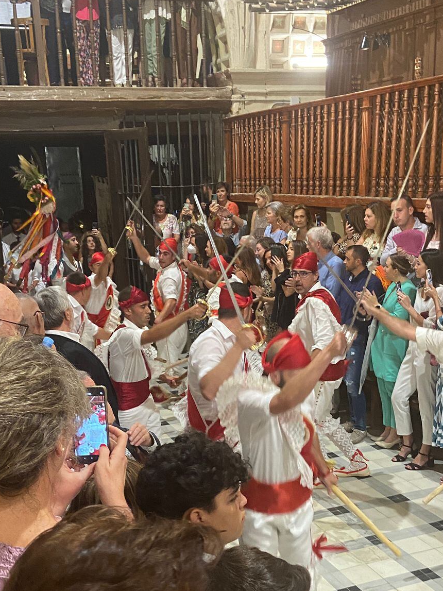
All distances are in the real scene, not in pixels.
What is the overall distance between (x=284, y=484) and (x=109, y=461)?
151 centimetres

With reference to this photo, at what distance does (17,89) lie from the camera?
12.5 meters

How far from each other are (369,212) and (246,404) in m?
4.18

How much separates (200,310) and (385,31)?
20.7 ft

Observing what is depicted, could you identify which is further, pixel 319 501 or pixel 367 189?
pixel 367 189

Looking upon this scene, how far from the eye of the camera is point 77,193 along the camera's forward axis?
56.5 feet

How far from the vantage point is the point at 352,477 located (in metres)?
5.86

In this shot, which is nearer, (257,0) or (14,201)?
(257,0)

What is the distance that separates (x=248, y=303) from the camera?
451cm

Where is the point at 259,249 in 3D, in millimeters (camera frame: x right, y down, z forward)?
(428, -505, 8317)

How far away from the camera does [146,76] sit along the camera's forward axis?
1344 cm

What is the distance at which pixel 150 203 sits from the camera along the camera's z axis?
13.4m

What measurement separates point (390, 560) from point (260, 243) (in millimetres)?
4526

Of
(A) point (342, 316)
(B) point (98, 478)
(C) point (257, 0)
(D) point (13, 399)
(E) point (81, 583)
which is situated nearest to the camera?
(E) point (81, 583)

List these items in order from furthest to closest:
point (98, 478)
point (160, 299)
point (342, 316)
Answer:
1. point (160, 299)
2. point (342, 316)
3. point (98, 478)

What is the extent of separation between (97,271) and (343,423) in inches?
111

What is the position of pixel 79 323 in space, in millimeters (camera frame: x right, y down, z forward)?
(-1135, 235, 5866)

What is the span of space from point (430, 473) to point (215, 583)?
13.9ft

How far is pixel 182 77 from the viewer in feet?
44.9

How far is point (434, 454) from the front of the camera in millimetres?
6063

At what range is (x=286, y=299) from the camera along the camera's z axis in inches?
297

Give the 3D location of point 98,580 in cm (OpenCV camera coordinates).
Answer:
(-20, 46, 114)

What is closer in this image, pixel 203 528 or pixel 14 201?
pixel 203 528
